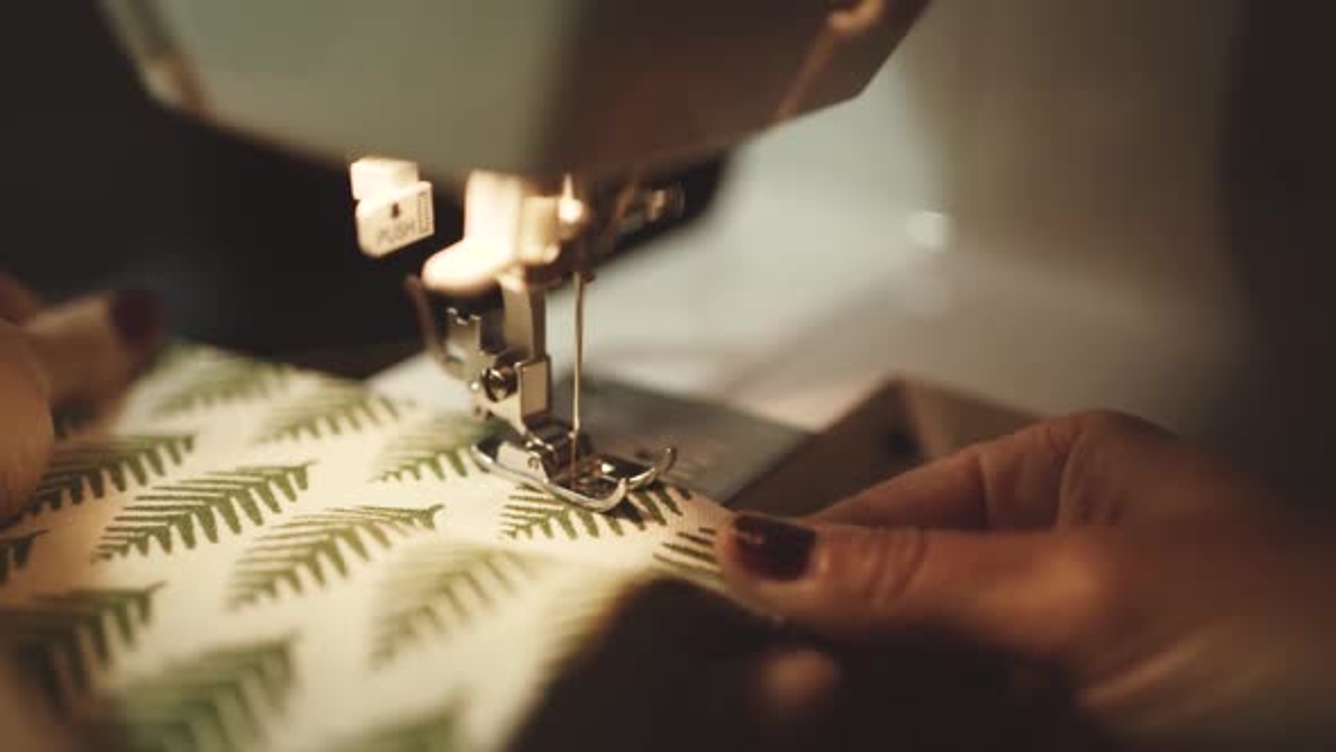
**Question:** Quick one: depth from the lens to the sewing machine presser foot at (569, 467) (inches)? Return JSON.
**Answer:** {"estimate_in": 10.5}

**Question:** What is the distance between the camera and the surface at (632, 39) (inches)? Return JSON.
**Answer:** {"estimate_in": 8.2}

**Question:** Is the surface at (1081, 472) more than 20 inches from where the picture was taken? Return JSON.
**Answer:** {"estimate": false}

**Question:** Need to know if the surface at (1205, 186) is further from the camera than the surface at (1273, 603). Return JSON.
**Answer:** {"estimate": true}

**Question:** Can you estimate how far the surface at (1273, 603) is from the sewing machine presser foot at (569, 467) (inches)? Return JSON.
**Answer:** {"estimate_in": 4.1}

